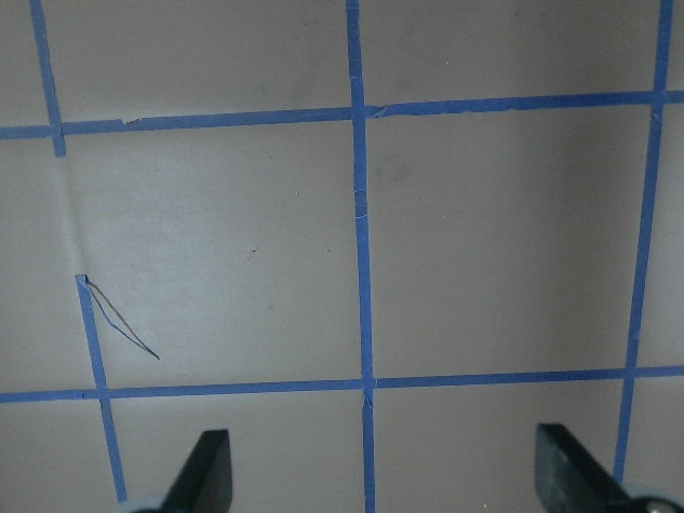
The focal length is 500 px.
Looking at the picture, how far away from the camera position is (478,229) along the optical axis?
0.427m

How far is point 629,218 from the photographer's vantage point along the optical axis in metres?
0.423

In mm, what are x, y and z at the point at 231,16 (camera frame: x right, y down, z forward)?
(-85, -185, 388)

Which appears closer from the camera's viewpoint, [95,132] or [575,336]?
[95,132]

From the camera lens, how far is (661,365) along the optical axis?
45.5cm

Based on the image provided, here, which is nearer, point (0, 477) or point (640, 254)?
point (640, 254)

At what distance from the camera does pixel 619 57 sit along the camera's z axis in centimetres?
39.2

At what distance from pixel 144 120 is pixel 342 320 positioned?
0.236 meters

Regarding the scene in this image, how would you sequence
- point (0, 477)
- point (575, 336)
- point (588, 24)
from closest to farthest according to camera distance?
1. point (588, 24)
2. point (575, 336)
3. point (0, 477)

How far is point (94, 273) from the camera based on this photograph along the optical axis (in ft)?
1.446

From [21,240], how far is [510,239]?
16.60 inches

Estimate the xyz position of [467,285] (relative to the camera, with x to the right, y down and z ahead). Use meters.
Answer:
(0.109, 0.026, 0.439)

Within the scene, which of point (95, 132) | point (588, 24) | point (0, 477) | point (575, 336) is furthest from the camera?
point (0, 477)

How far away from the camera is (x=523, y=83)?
397 mm

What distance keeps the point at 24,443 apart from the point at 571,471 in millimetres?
529

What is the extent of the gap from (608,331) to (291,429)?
0.997ft

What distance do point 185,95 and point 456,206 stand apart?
23.9 centimetres

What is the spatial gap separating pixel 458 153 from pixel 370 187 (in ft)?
0.253

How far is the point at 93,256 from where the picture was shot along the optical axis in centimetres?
43.7

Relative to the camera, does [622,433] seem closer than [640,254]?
No

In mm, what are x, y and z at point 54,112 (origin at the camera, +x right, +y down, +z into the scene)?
(-234, -117, 407)

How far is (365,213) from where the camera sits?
0.425 meters

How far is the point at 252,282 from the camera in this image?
0.441m
